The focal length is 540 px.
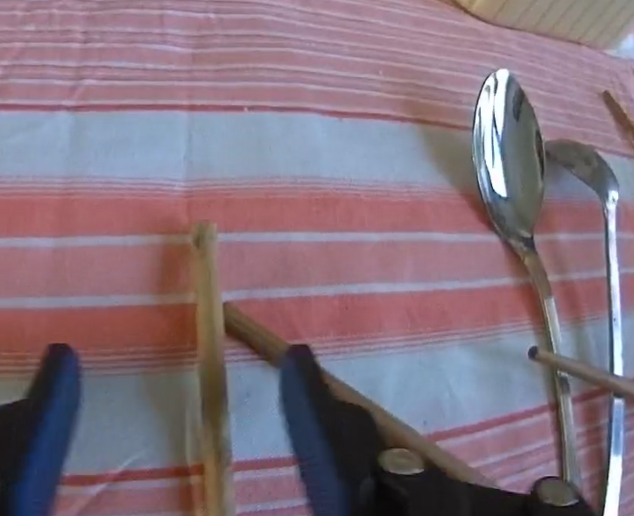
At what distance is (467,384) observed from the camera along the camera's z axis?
0.163 m

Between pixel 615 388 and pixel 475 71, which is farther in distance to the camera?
pixel 475 71

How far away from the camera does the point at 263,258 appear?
0.501 ft

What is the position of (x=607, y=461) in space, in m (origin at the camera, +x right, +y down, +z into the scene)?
(0.115, 0.076, 0.175)

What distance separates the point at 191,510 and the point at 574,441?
134 mm

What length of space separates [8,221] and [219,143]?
0.068 meters

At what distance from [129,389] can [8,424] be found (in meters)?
0.048

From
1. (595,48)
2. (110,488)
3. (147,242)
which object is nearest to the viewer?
(110,488)

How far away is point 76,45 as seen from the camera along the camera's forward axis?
6.20 inches

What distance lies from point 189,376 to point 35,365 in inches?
1.54

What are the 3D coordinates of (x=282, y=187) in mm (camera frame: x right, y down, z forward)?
(-10, -21, 164)

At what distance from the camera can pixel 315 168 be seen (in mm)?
172

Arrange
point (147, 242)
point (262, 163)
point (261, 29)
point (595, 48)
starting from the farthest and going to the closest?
1. point (595, 48)
2. point (261, 29)
3. point (262, 163)
4. point (147, 242)

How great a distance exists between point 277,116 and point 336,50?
4.6 cm

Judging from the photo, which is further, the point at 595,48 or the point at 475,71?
the point at 595,48

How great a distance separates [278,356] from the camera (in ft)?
0.470

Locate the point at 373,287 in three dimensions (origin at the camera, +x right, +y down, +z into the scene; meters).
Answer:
(0.017, 0.009, 0.163)

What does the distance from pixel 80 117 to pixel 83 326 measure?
6.5 centimetres

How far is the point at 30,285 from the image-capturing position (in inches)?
4.90

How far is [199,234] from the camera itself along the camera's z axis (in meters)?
0.148

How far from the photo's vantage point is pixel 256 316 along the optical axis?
0.477 feet

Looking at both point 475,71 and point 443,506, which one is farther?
point 475,71

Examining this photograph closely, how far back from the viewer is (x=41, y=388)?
3.54 inches
